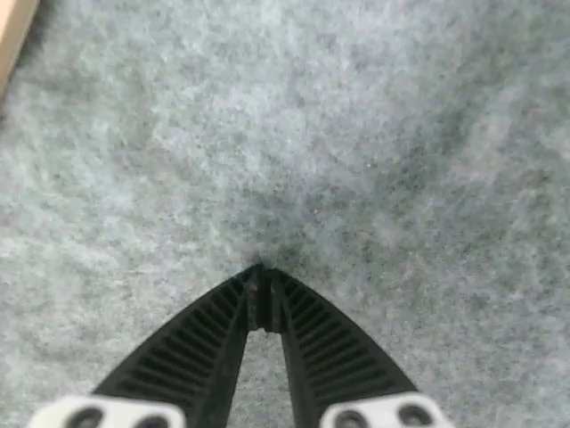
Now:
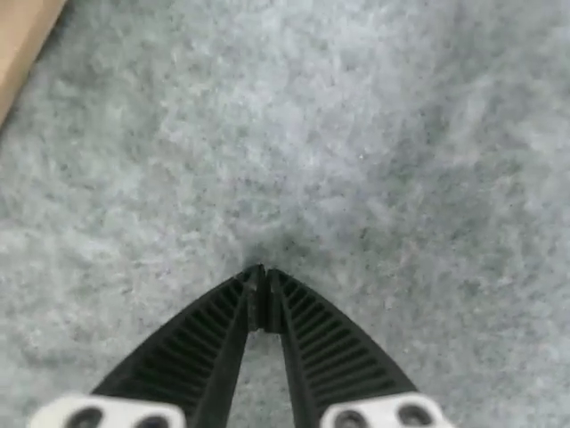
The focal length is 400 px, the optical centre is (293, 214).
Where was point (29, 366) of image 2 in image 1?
[42, 360]
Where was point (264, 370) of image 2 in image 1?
[264, 369]
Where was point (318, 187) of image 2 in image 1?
[320, 197]
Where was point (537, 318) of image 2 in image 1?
[547, 332]
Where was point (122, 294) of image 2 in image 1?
[123, 299]
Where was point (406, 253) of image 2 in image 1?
[411, 267]
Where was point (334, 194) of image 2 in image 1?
[337, 205]
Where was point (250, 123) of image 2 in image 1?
[248, 129]
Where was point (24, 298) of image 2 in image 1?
[31, 300]
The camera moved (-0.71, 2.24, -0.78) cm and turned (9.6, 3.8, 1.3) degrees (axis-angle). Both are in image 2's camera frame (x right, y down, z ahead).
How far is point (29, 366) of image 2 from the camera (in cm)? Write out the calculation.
Match in image 1: (42, 360)
Lens distortion: small
With the camera's turn undone = (42, 360) rotated by (-9.6, -3.8, -1.3) degrees = (-16, 458)
Shift in y = 458 - 366 = 92 px
Pixels from centre = 458 - 214 = 244 px
Depth = (focal length · move down - pixels from centre · move ahead) / shift = (400 · 2.24 - 244 · (-0.78)) / 92 = (896 - (-190.32)) / 92 = 1086.32 / 92 = 11.8 cm
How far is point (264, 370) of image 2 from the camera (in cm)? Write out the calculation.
Match in image 1: (264, 369)
Lens distortion: small
With the camera's turn undone = (264, 369) rotated by (-9.6, -3.8, -1.3) degrees = (238, 455)
Shift in y = 455 - 370 = 85 px
Pixels from centre = 455 - 214 = 241 px
Depth = (focal length · move down - pixels from centre · move ahead) / shift = (400 · 2.24 - 241 · (-0.78)) / 85 = (896 - (-187.98)) / 85 = 1083.98 / 85 = 12.8 cm
